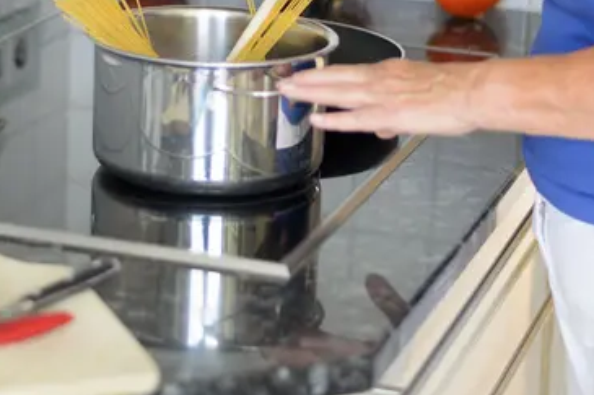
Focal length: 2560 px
Which is the closer of the two, the stainless steel pot at column 205, row 108 or the spot at column 23, row 99? The stainless steel pot at column 205, row 108
I'd like the distance from the camera to the bundle of spaghetti at column 108, row 18. (Unit: feet) 7.1 feet
What's the as-the-crow-flies distance from the stainless steel pot at column 205, row 108 to the bundle of spaghetti at column 108, row 18? (Unit: feet) 0.6 feet
